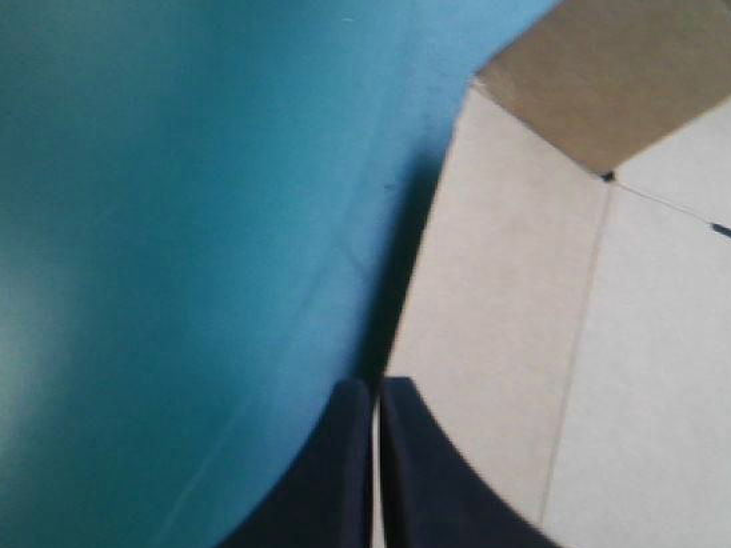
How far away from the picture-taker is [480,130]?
0.30 m

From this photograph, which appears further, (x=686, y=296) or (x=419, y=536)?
(x=686, y=296)

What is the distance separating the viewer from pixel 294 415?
27.4 centimetres

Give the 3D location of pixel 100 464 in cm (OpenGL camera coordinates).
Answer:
(-10.0, -7.2, -25.3)

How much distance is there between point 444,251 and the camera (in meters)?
0.28

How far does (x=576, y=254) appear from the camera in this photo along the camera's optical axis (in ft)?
1.03

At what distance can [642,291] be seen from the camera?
322 mm

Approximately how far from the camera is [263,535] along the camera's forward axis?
72 millimetres

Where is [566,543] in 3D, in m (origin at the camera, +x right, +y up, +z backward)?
(0.088, -0.118, -0.295)

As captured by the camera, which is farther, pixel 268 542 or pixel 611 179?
pixel 611 179

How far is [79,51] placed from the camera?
0.28m

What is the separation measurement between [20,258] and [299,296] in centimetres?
10.8

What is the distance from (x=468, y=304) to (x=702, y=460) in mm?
140

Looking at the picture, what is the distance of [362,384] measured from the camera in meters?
0.12

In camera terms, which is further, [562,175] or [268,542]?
[562,175]

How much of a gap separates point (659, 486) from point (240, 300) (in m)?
0.21

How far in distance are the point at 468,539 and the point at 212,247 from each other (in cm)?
22.2

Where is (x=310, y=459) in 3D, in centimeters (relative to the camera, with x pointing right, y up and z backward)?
(-0.7, -2.5, -8.9)

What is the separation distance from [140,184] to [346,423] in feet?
0.67

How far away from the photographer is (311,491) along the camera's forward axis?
0.08 metres

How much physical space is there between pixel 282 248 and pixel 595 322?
0.15 meters
